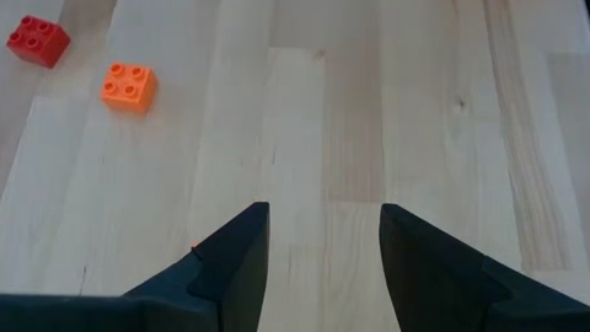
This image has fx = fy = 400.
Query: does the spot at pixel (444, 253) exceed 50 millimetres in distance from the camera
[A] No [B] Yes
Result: B
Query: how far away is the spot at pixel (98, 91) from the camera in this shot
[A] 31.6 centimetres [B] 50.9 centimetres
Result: A
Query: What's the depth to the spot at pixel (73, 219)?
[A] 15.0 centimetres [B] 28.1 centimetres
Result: B
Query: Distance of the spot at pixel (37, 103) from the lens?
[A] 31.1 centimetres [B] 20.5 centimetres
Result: A
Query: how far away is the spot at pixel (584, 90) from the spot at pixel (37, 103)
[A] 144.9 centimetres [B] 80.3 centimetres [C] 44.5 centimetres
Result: C
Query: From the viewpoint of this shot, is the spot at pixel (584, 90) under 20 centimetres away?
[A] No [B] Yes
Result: A
